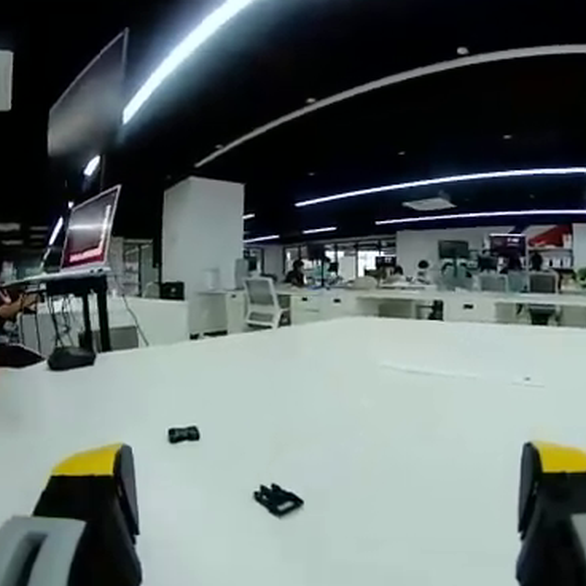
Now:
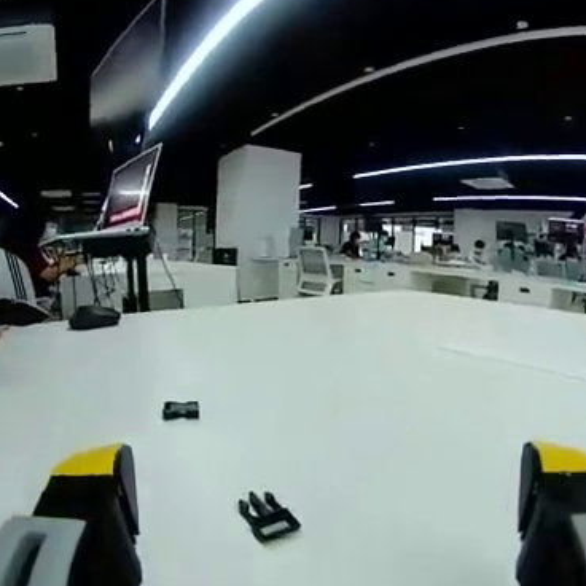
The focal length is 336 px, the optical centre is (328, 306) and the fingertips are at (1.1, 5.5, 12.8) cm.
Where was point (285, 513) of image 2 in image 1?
[291, 496]
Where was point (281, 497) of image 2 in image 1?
[284, 488]
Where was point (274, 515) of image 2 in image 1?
[283, 497]
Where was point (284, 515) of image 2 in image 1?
[290, 497]
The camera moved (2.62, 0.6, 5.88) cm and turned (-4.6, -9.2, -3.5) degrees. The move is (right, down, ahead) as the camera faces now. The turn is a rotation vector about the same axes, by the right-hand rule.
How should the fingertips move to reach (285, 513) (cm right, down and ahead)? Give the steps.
Match in image 1: (291, 496)
Lens distortion: noticeable, but triangulation still works here
Corrected for the turn = (291, 496) rotated by (4.6, 9.2, 3.5) degrees = (335, 460)
Parallax in y = 460 - 513 = -53 px
Pixels from centre = 460 - 306 = 154 px
Depth = (focal length × move down - pixels from centre × move ahead) / parallax = (336 × 0.6 - 154 × 5.88) / (-53) = (201.6 - 905.52) / (-53) = -703.92 / (-53) = 13.3 cm
Right of the camera ≈ -2.0 cm
Down from the camera ≈ 9.6 cm
Offset = (right, down, depth) - fingertips = (-2.0, 9.6, 13.3) - (1.1, 5.5, 12.8) = (-3.1, 4.1, 0.5) cm
Between the fingers? no
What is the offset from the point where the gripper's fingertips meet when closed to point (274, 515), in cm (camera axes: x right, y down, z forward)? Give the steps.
Match in image 1: (283, 497)
Lens distortion: noticeable, but triangulation still works here
Corrected for the turn = (283, 497) rotated by (4.6, 9.2, 3.5) degrees = (328, 460)
Parallax in y = 460 - 515 = -55 px
Pixels from centre = 460 - 306 = 154 px
Depth = (focal length × move down - pixels from centre × move ahead) / parallax = (336 × 0.6 - 154 × 5.88) / (-55) = (201.6 - 905.52) / (-55) = -703.92 / (-55) = 12.8 cm
Right of the camera ≈ -2.4 cm
Down from the camera ≈ 9.4 cm
Offset = (right, down, depth) - fingertips = (-2.4, 9.4, 12.8) - (1.1, 5.5, 12.8) = (-3.5, 3.9, 0.0) cm
Between the fingers? no
